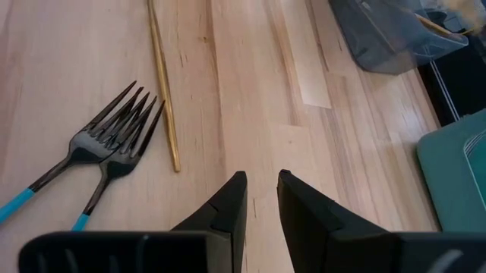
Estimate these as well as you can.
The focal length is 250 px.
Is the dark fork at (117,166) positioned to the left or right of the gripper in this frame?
left
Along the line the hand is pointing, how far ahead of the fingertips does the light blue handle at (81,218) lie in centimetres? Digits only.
0.8
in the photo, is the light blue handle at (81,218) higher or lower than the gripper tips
lower
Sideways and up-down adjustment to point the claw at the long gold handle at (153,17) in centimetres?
left 8.3, up 7.7
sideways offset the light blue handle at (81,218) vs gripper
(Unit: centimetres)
left 9.4
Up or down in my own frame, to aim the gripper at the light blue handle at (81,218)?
down
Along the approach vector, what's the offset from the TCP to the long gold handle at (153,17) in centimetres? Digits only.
12.4
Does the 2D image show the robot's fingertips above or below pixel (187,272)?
above
